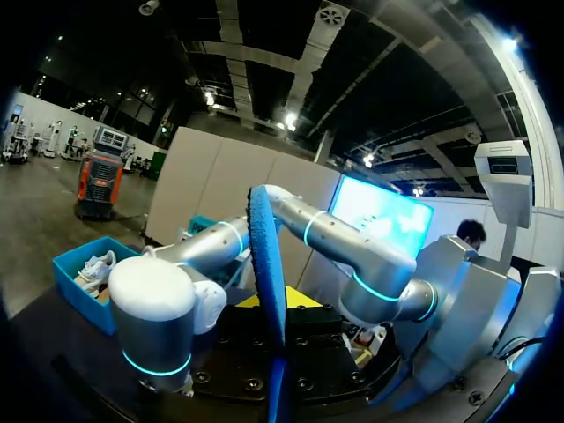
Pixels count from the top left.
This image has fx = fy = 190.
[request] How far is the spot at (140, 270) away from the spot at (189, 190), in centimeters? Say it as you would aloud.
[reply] two hundred forty-five centimetres
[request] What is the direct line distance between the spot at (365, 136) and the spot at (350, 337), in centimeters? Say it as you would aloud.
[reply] five hundred ninety centimetres
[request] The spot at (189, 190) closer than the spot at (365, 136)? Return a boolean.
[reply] true
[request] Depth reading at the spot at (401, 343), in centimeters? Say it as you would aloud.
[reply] forty centimetres
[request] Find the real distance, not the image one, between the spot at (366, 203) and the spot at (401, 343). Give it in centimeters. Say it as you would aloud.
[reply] one hundred fifty-seven centimetres
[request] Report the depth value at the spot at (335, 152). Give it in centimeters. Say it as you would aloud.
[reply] six hundred ninety-eight centimetres
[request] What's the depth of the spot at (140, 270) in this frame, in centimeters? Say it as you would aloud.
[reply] thirteen centimetres
